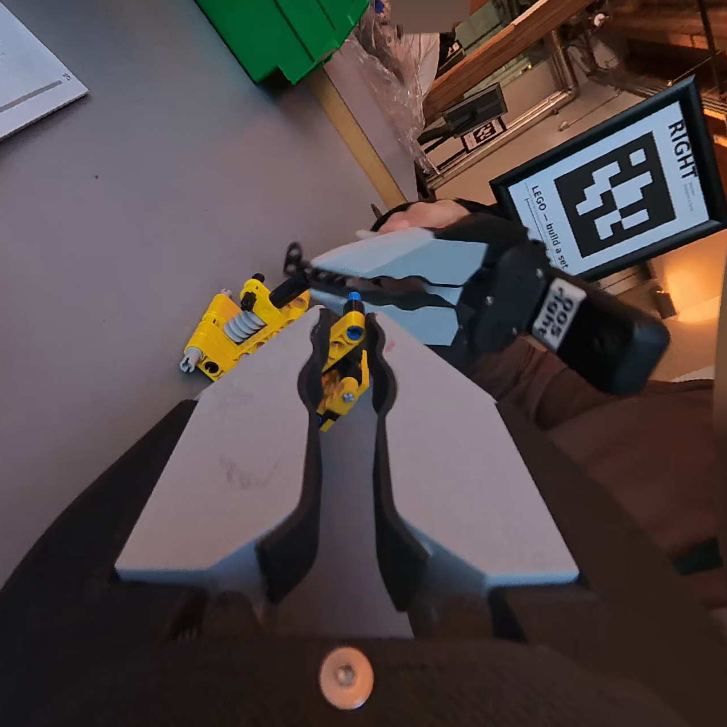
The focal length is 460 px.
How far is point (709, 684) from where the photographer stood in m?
0.06

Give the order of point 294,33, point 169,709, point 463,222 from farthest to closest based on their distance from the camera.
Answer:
point 294,33 → point 463,222 → point 169,709

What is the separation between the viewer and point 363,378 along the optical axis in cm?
17.9

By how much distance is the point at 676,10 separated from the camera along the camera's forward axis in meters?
4.39

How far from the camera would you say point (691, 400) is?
37.3 cm

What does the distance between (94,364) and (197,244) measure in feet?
0.29

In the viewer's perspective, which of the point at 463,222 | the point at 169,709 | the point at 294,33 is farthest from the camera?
the point at 294,33

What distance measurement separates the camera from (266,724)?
0.153ft

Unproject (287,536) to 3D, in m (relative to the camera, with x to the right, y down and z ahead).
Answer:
(-0.012, 0.026, 0.069)

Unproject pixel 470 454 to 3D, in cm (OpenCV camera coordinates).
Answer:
(1.9, 1.6, 8.4)

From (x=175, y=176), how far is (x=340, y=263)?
0.09 metres

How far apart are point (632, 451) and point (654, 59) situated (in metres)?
6.44

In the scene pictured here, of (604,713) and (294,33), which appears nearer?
(604,713)

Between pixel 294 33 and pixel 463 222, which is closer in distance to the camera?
pixel 463 222

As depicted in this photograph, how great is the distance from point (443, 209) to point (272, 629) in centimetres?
24.2

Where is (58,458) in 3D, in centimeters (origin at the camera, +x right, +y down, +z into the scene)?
(-7.7, 2.4, 11.4)

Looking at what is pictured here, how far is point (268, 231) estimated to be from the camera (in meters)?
0.27

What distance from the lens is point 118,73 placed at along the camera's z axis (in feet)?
0.69

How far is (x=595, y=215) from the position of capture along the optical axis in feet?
2.59

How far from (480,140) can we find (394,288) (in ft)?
11.95

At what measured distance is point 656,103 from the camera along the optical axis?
70.1 cm

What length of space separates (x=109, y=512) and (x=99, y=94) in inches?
7.79

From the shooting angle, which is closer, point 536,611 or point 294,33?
point 536,611
